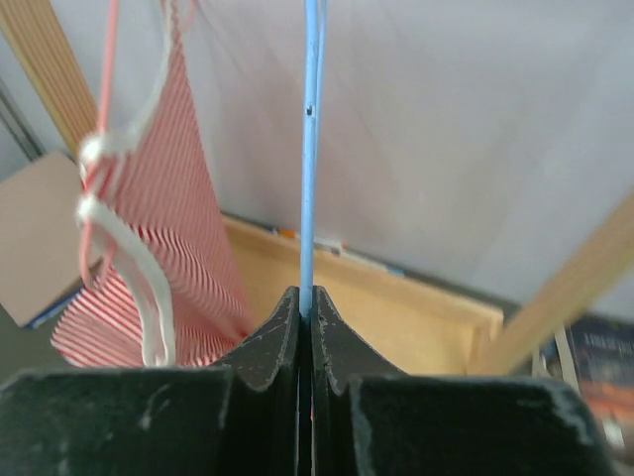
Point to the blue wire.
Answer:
(310, 150)

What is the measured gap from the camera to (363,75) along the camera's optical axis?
1.486 feet

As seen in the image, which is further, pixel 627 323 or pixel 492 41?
pixel 627 323

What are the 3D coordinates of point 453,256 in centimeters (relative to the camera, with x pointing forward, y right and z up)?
(62.1, 21.8, -2.4)

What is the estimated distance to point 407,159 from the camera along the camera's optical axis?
0.52 meters

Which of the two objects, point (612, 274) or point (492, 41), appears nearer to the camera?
point (612, 274)

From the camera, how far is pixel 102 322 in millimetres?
542

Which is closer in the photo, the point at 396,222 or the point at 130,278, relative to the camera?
the point at 130,278

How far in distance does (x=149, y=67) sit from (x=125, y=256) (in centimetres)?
42.5

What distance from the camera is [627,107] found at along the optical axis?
38.1 centimetres

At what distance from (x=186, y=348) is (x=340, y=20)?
0.37m

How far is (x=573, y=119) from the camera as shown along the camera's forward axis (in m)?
0.41

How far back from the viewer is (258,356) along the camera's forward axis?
0.269ft

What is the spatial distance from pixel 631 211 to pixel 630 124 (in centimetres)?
19.3

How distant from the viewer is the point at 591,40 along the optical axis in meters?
0.35

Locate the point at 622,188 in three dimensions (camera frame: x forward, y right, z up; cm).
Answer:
(44.3, 35.3, 6.1)

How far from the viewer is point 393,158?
522 mm

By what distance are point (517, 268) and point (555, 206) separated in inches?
5.19
